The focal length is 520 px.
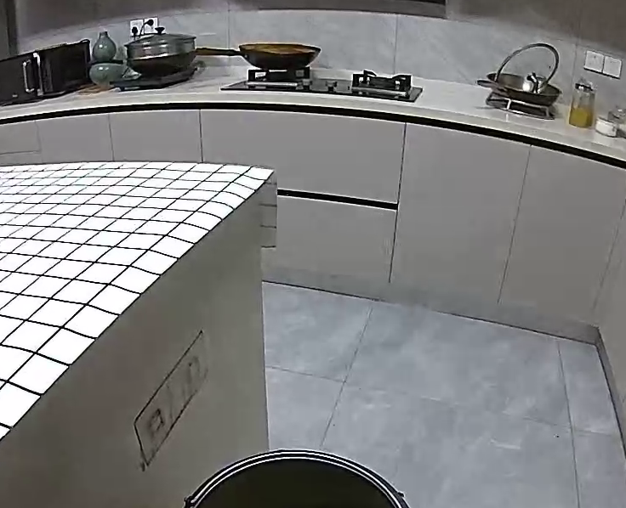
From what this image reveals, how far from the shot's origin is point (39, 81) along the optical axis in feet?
7.158

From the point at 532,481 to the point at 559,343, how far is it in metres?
0.744

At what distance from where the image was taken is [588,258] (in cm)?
171.5

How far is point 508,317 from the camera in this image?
6.310 feet

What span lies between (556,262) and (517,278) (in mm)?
162

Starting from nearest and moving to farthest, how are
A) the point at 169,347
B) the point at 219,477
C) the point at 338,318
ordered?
the point at 219,477 < the point at 169,347 < the point at 338,318

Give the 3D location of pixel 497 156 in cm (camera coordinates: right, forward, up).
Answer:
(61.2, 168.0, 35.2)

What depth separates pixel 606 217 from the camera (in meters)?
1.633

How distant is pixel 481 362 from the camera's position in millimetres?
1743

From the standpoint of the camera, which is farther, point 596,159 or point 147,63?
point 147,63

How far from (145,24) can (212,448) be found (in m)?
2.262

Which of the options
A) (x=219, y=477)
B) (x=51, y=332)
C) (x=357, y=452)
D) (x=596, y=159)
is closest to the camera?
(x=51, y=332)

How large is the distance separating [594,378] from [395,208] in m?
0.960

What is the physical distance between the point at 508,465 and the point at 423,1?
1.768 metres

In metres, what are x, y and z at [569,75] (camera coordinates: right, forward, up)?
(1.049, 1.927, 0.811)

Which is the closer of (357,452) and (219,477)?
(219,477)

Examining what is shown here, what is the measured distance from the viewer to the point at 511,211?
5.724ft

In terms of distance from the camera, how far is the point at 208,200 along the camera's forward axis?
2.286 feet

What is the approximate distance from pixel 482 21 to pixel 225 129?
1.133m

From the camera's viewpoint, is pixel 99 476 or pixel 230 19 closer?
pixel 99 476

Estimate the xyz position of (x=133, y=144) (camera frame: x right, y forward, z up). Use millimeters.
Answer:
(-726, 2042, 478)

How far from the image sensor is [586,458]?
1.333m

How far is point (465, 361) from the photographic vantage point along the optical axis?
1.743m
